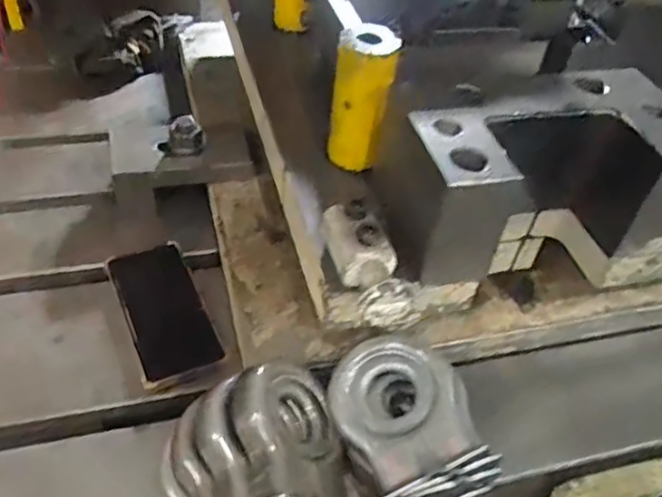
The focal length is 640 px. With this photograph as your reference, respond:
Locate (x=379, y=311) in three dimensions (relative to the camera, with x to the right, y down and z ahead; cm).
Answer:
(3.4, 4.5, 45.0)

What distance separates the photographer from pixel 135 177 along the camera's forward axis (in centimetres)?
67.9

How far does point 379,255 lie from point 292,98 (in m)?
0.26

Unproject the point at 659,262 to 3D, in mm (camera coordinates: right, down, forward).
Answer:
(297, 13, 575)

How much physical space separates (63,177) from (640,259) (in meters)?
0.61

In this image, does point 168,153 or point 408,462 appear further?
point 168,153

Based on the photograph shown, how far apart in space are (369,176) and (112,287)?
0.892 ft

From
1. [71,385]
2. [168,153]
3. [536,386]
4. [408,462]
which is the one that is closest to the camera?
[408,462]

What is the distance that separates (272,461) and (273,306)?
0.17 metres

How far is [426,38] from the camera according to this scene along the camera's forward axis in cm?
60.9

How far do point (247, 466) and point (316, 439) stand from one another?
7.1cm

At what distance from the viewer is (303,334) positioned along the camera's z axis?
0.58 meters

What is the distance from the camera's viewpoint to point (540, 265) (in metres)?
0.66

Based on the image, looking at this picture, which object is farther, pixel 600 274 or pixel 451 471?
pixel 600 274

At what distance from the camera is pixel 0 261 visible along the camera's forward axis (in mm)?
633

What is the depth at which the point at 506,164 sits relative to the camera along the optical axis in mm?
457

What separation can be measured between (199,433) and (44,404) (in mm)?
149

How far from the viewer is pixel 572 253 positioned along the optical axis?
23.70 inches

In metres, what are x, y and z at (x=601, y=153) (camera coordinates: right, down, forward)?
(0.231, -0.081, 0.543)

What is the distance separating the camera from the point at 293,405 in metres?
0.52

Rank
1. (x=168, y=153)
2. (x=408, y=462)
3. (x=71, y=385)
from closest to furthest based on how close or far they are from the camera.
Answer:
(x=408, y=462) < (x=71, y=385) < (x=168, y=153)

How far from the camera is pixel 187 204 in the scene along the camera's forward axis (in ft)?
2.31

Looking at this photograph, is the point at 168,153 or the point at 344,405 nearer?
the point at 344,405
